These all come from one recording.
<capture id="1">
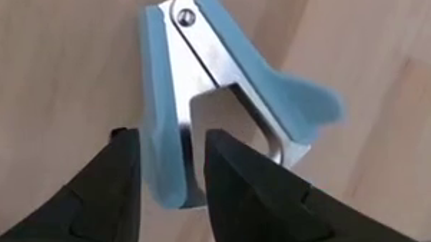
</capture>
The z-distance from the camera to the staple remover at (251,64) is 11.8 cm.
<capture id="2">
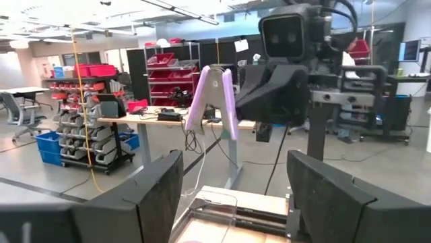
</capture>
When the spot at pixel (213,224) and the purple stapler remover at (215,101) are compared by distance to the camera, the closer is the purple stapler remover at (215,101).
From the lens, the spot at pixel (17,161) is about 338.1 cm away.
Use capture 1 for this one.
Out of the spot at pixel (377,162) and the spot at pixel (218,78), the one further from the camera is the spot at pixel (377,162).
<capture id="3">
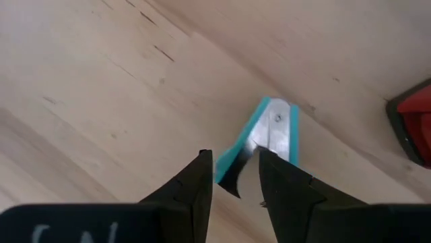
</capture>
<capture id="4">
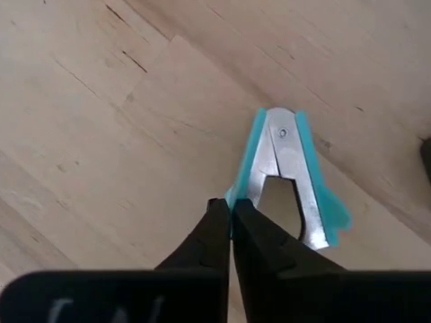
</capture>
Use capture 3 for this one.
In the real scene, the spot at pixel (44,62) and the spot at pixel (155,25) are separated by 7.6 cm, point to point.
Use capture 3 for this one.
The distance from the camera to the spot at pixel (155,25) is 12.5 cm.
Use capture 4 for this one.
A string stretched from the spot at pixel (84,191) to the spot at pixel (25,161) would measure 3.2 cm.
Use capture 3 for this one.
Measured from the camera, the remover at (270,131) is 11.7 cm away.
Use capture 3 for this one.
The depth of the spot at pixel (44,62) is 13.6 cm.
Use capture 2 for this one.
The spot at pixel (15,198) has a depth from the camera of 239.4 cm.
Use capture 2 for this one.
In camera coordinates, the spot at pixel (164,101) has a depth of 537.2 cm.
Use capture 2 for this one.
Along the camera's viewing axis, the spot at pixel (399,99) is 335.4 cm out.
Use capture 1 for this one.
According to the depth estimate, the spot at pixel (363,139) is 17.6 cm from the camera.
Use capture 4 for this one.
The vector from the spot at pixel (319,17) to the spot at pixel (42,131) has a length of 13.1 cm.
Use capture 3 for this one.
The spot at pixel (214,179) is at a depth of 12.3 cm.
